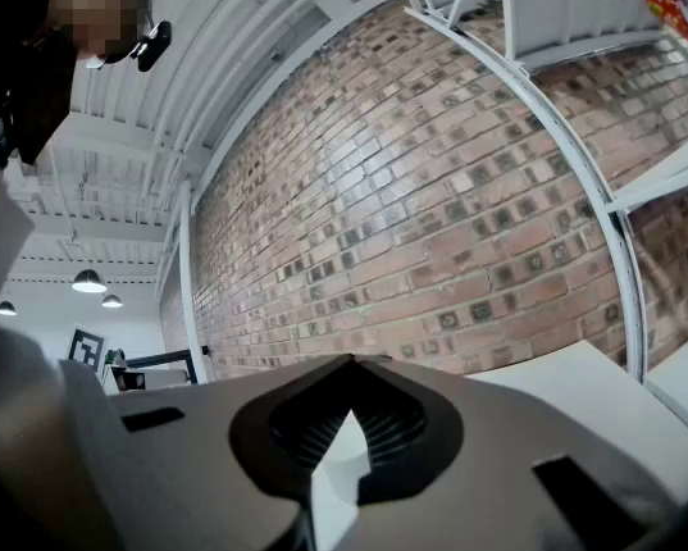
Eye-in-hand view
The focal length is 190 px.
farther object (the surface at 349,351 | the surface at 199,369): surface at 199,369
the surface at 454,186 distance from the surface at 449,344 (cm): 39.6
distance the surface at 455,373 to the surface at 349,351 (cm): 32.4
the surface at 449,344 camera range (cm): 43.7
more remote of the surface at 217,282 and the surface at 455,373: surface at 217,282
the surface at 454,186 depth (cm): 41.1
